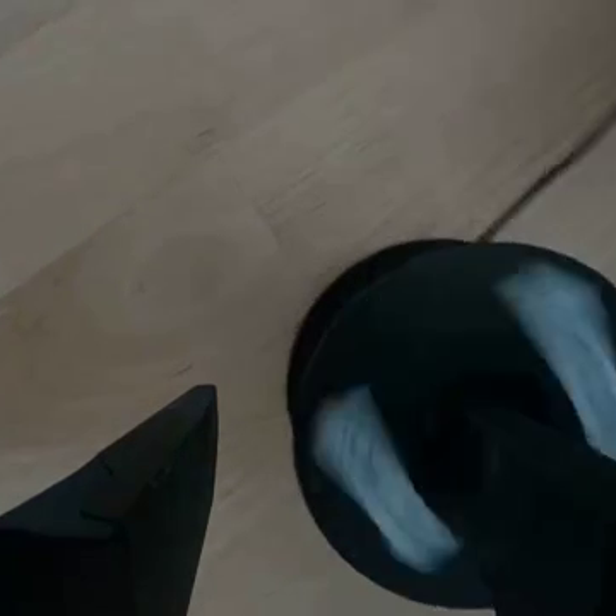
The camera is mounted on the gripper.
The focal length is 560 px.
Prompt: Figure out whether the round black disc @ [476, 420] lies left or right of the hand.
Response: right

